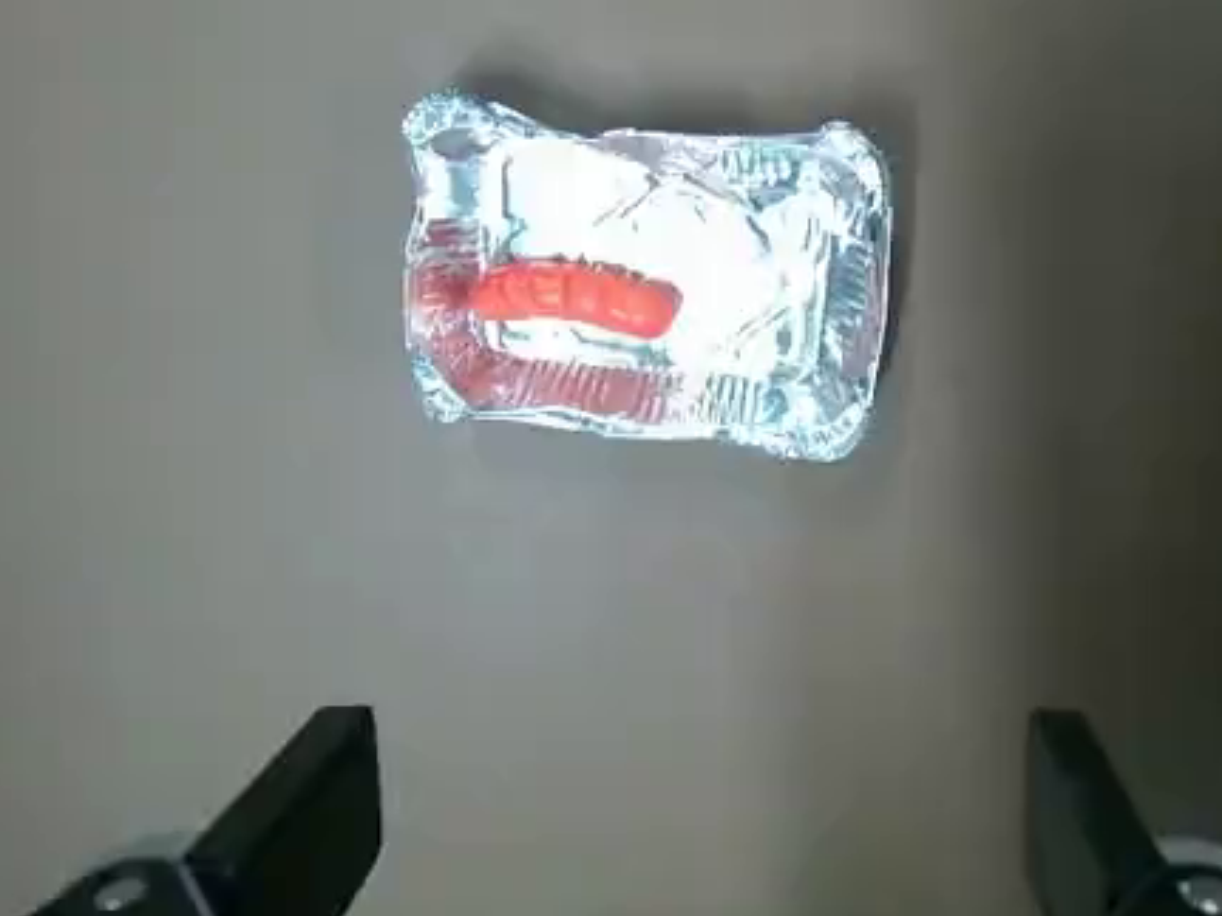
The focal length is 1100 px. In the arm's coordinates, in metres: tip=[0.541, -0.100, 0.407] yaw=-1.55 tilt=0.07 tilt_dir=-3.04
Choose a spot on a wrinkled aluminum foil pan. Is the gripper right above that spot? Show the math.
Wrinkled aluminum foil pan: pixel (806, 313)
Spot straight below the gripper: (759, 314)
Error right in the image: about 0.023 m
Error up in the image: about 0.001 m
Image right, in the arm's axes = (cos(yaw), sin(yaw)) = (cos(-1.55), sin(-1.55)) = (0.021, -1.000)
Image up, in the arm's axes = (-sin(yaw), cos(yaw)) = (1.000, 0.021)
Move = error right * image right + error up * image up = 0.023 * (0.021, -1.000) + 0.001 * (1.000, 0.021) = (0.001, -0.023) m
New position = tip + move = (0.541, -0.100) + (0.001, -0.023) = (0.542, -0.123) m
Distance to move = sqrt(0.001^2 + (-0.023)^2) = 0.023 m
Lined up (within 0.02 m)? 0.023 >= 0.02, so no
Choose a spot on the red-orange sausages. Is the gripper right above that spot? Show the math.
Red-orange sausages: pixel (576, 299)
Spot straight below the gripper: (759, 314)
Error right in the image: about -0.090 m
Error up in the image: about 0.009 m
Image right, in the arm's axes = (cos(yaw), sin(yaw)) = (cos(-1.55), sin(-1.55)) = (0.021, -1.000)
Image up, in the arm's axes = (-sin(yaw), cos(yaw)) = (1.000, 0.021)
Move = error right * image right + error up * image up = -0.090 * (0.021, -1.000) + 0.009 * (1.000, 0.021) = (0.007, 0.090) m
New position = tip + move = (0.541, -0.100) + (0.007, 0.090) = (0.548, -0.010) m
Distance to move = sqrt(0.007^2 + 0.090^2) = 0.090 m
Lined up (within 0.02 m)? 0.090 >= 0.02, so no
